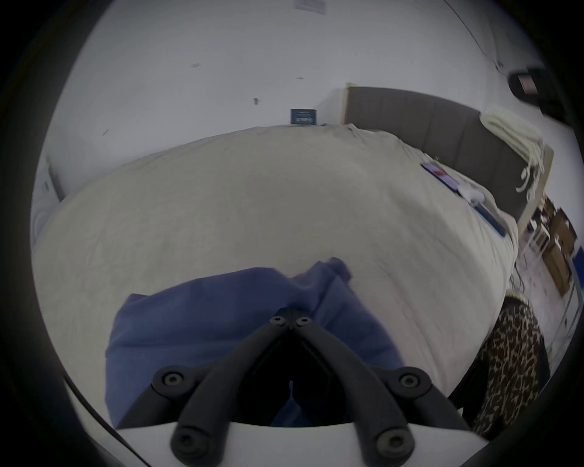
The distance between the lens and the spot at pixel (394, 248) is 20.4 cm.
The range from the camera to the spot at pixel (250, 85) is 72.9 cm.
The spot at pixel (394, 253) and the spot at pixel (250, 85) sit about 109.5 cm from each other.
